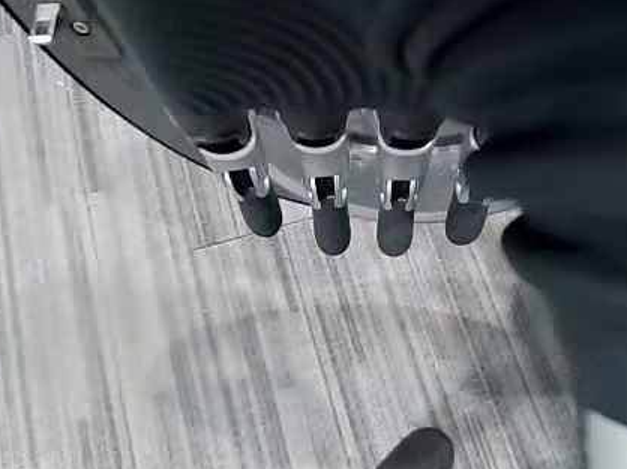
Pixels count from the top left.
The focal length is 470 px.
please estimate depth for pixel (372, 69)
7.3 centimetres
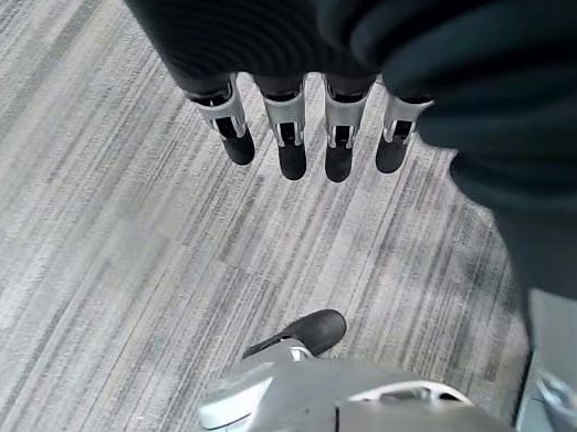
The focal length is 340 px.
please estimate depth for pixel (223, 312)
56.3 centimetres
